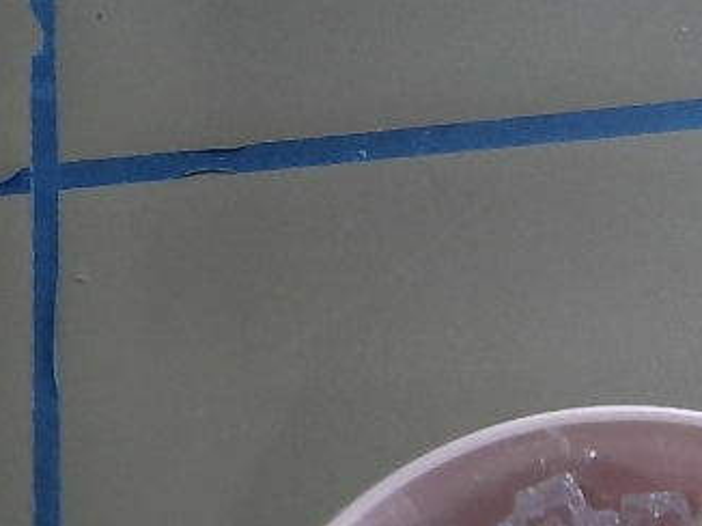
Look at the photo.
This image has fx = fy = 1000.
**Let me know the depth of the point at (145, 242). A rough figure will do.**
35 cm.

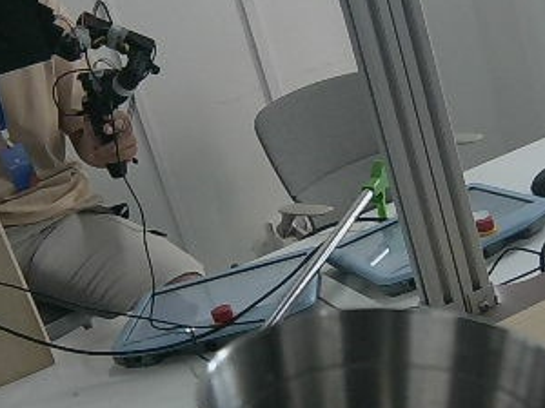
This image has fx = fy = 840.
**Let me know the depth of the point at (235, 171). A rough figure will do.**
275 cm.

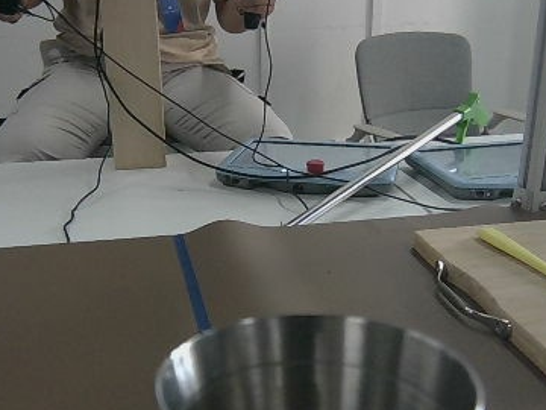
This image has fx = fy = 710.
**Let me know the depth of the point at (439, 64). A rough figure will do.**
235 cm.

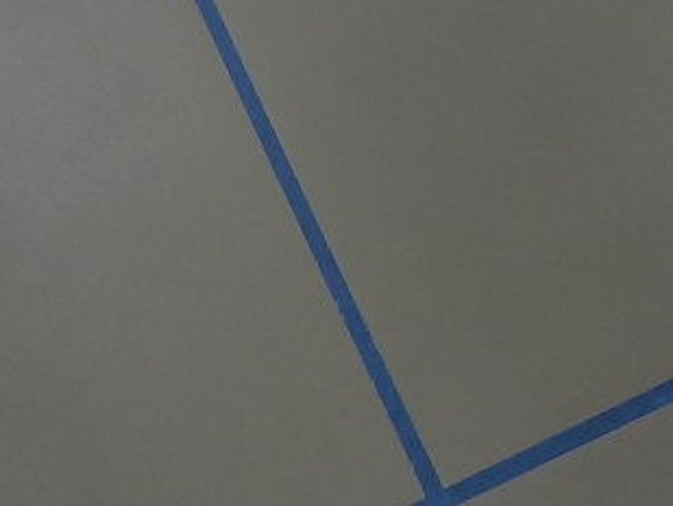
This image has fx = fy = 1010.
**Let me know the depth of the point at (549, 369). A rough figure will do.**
49 cm.

